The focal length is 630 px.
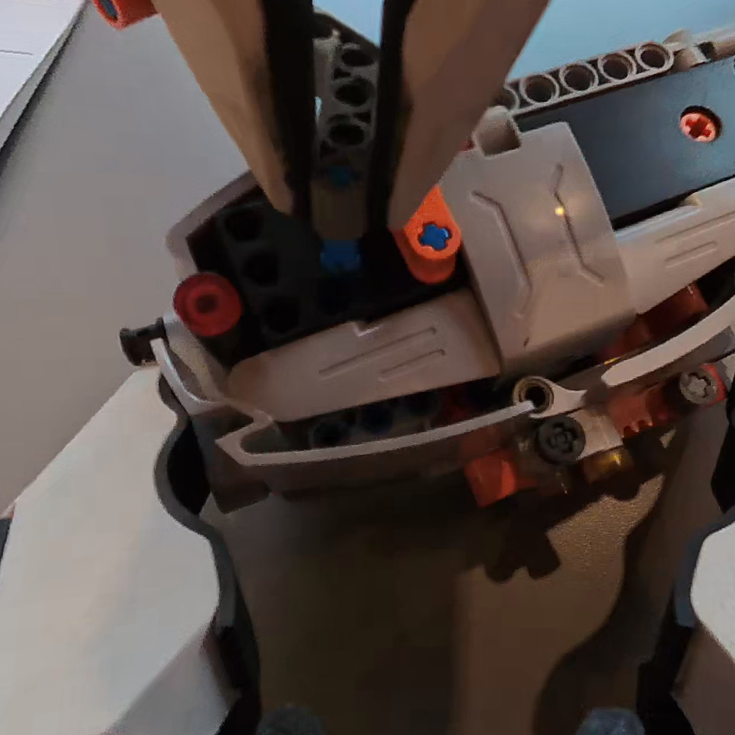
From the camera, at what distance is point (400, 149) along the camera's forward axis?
0.072 metres

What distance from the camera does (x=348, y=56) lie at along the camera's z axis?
0.091 m

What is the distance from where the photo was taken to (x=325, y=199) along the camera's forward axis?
0.266 ft

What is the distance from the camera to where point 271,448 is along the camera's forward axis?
0.097 m

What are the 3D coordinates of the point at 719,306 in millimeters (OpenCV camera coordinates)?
(58, -10, 94)

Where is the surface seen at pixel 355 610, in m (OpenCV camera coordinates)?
(-0.001, 0.055, 0.144)

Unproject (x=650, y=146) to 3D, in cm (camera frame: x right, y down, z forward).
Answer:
(4.9, -3.8, 10.1)

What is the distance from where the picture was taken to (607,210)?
0.319 ft

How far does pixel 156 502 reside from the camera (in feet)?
0.300

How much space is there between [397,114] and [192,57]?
23 millimetres

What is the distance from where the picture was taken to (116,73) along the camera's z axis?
21.5 centimetres

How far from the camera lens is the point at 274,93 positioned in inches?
2.74

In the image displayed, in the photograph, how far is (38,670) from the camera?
71mm
